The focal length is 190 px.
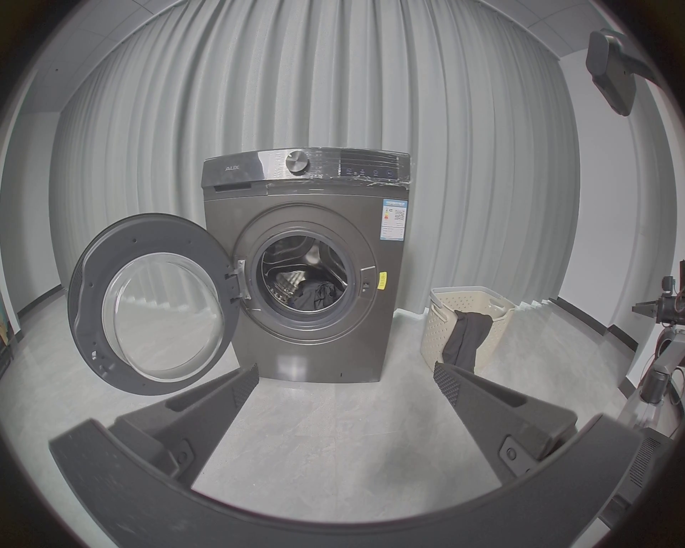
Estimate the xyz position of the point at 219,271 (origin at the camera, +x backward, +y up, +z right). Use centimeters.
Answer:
(-44.7, 0.6, -33.2)

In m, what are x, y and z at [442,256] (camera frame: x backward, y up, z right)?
(-1.120, 0.114, 0.657)

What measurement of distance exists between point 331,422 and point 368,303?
45.2 centimetres

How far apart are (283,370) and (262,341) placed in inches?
6.12

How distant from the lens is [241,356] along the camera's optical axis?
0.65m

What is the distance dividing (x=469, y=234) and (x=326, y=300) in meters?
1.06

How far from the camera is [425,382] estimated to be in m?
0.71

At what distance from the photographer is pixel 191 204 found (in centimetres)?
89.1

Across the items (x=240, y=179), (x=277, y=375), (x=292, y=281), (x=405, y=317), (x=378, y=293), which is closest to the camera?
(x=240, y=179)

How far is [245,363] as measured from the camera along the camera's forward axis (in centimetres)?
66.6

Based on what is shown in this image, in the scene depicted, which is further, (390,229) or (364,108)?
(364,108)

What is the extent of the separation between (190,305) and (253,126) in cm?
95.0

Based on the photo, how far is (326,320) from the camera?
59.3 cm

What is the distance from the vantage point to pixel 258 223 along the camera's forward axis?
19.17 inches

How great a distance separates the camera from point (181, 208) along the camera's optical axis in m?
0.89

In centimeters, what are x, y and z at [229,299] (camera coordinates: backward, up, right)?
(-48.7, -7.4, -32.7)

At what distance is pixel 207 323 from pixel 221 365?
18.48 inches

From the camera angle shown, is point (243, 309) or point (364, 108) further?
point (364, 108)

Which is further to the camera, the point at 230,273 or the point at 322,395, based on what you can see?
the point at 322,395

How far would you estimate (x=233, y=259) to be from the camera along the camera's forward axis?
517mm

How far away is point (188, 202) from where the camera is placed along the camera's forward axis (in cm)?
88.6

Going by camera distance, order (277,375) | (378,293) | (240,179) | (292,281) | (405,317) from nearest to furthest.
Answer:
1. (240,179)
2. (378,293)
3. (277,375)
4. (292,281)
5. (405,317)

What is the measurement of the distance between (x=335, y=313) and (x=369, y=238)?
25.9 centimetres
